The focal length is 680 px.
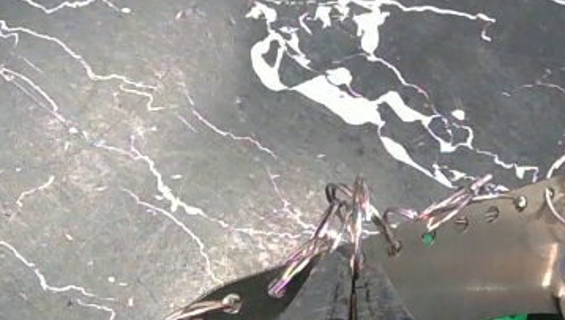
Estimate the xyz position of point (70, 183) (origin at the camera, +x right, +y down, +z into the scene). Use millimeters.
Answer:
(-64, 8, 219)

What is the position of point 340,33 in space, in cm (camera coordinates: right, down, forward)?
(2.1, -4.5, 24.4)

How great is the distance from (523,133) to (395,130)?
0.150ft

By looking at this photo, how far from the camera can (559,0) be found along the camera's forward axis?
255mm

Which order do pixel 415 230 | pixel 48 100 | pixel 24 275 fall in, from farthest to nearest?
1. pixel 48 100
2. pixel 24 275
3. pixel 415 230

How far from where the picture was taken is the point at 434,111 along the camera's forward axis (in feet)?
0.77

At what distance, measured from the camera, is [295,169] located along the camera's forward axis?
22.3 centimetres

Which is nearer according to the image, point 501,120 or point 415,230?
point 415,230

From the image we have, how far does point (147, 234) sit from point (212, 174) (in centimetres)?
2.7

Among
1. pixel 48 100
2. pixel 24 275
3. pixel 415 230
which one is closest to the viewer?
pixel 415 230

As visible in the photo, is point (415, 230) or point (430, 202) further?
point (430, 202)

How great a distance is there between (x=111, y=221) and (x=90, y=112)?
3.8 centimetres

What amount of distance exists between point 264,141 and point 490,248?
86 mm

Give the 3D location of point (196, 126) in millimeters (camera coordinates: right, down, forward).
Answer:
(-27, -11, 228)

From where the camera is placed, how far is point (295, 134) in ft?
0.75

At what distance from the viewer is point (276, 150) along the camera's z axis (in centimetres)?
22.6

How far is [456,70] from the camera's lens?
9.47 inches

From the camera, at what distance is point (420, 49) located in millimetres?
243

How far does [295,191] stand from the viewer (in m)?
0.22

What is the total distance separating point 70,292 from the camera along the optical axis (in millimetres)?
205

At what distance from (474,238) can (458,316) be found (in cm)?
2.1

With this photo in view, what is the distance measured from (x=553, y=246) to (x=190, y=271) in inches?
4.16

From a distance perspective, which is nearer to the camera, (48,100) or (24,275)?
(24,275)
